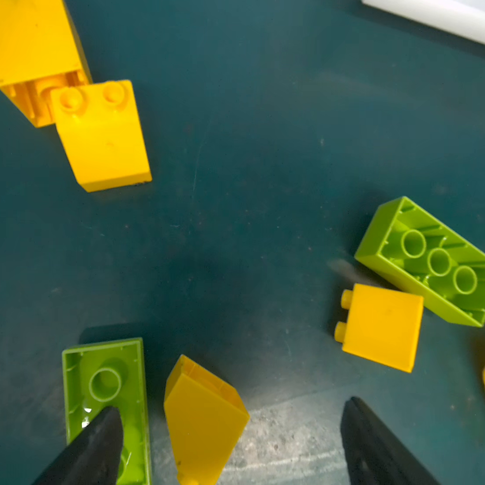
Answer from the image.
how far do my fingers have to go to hit the yellow cube at pixel column 33, row 46, each way
0.072 meters left, 0.101 meters up and 0.074 meters forward to get there.
how far is the small yellow lego at pixel column 377, row 335 off the gripper centerline, left or right?
Maybe 0.071 meters right.
how much distance between gripper fingers and the green brick at pixel column 413, row 250
About 0.119 meters straight-line.
Along the gripper's axis, how far is the small yellow lego at pixel column 377, row 335 ahead of the jaws?
The small yellow lego at pixel column 377, row 335 is 0.043 meters ahead.
